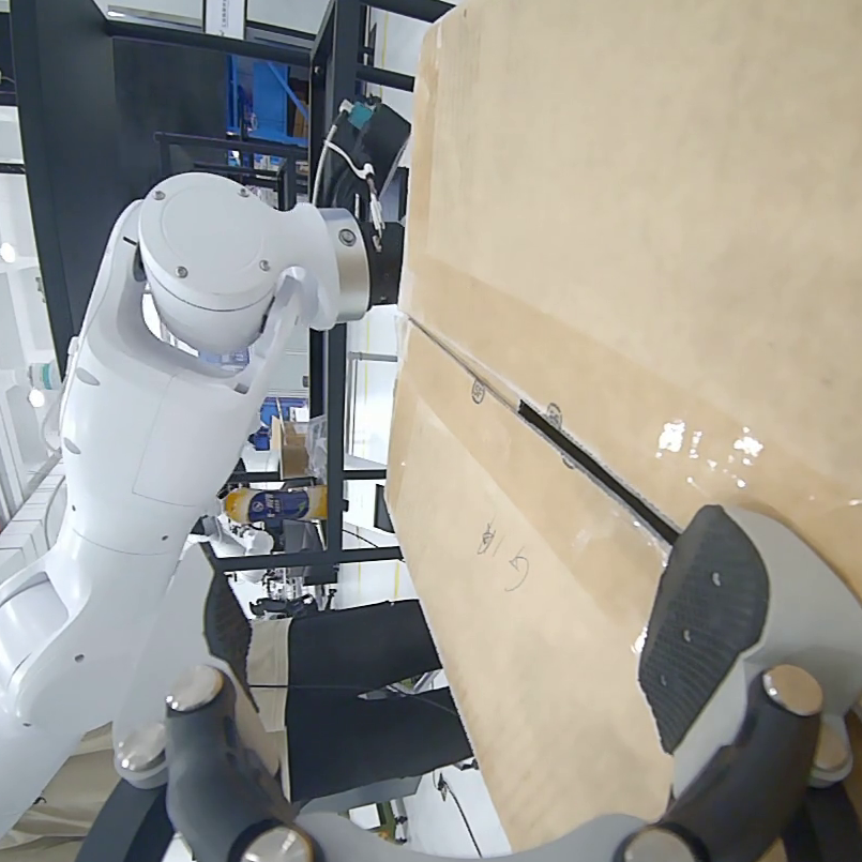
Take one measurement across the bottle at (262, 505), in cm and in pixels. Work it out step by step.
Physical size ≈ 15.9 cm
Edge pixels: (224, 507), (325, 504)
Apparent size = √((325 - 224)² + (507 - 504)²) = 101 px
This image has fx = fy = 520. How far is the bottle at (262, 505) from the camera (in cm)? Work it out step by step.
Distance from the camera = focal length · physical size / apparent size = 520 · 15.9 / 101 = 81.9 cm
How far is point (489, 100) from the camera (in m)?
0.168
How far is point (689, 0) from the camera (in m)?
0.095
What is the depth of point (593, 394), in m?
0.136
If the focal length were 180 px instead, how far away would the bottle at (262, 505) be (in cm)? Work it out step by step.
Distance from the camera = focal length · physical size / apparent size = 180 · 15.9 / 101 = 28.3 cm
